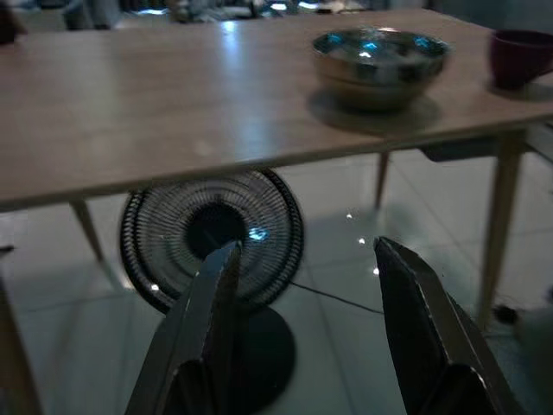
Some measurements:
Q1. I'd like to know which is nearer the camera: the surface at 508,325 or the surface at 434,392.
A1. The surface at 434,392

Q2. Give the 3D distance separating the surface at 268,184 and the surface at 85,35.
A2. 59.0 centimetres

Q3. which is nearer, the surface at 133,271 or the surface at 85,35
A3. The surface at 133,271

